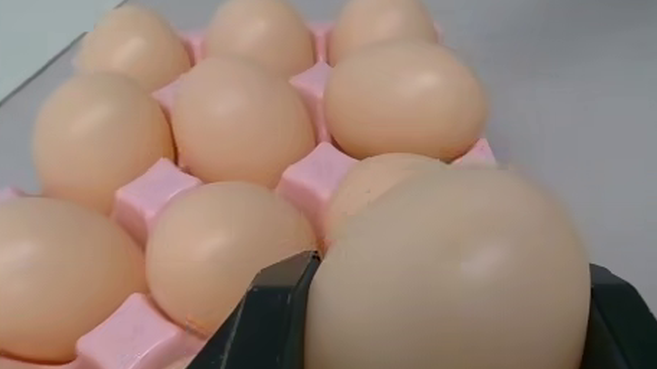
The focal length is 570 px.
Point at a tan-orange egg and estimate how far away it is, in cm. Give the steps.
Pixel: (451, 290)
Opposite edges: (307, 329), (585, 329)
Apparent size = 585 - 307 = 278 px
Real size ≈ 3.7 cm
Depth = focal length · real size / apparent size = 570 · 3.7 / 278 = 7.6 cm
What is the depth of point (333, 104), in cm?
15.7
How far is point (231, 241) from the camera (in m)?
0.120
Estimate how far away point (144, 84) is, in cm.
18.3
